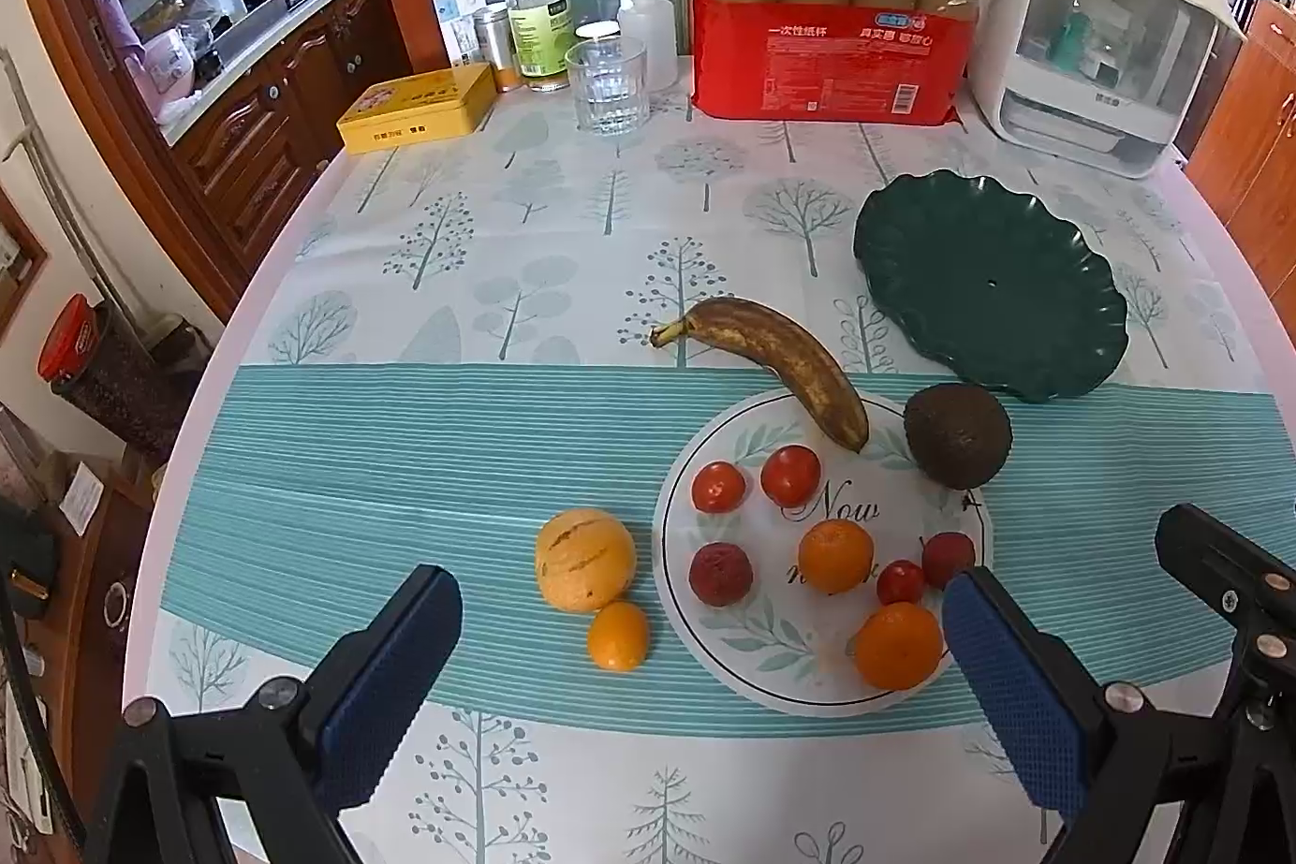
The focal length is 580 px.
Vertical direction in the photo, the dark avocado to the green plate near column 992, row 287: up.
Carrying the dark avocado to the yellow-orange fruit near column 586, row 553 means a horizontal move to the left in the frame.
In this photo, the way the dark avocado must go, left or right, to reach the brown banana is left.
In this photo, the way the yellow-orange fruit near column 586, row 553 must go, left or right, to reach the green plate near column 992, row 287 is right.
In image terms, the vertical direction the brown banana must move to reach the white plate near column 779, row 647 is down.
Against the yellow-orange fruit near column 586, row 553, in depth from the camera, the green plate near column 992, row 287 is farther.
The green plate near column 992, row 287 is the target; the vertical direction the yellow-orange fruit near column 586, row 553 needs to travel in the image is up.
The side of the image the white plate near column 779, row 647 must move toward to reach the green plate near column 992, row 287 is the right.
